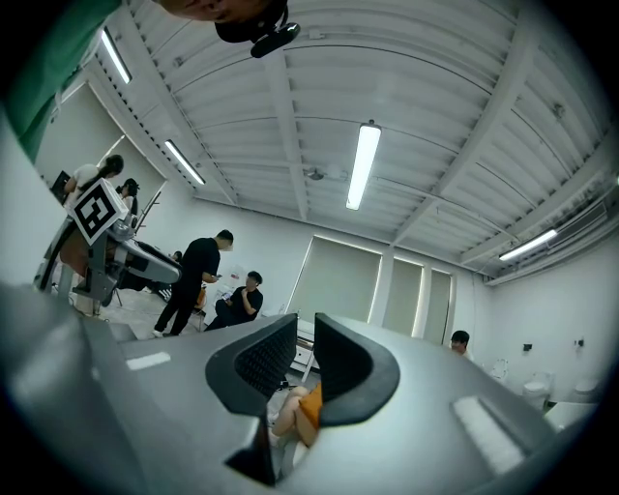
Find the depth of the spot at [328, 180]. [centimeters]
Around 207.8 cm.

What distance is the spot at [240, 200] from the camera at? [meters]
Around 3.390 m.

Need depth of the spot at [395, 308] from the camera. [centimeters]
Around 239.8 cm.

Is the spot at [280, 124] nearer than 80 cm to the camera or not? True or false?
False.

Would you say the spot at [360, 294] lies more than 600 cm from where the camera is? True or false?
False.

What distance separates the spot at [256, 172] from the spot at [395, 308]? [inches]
Around 141.2 in.

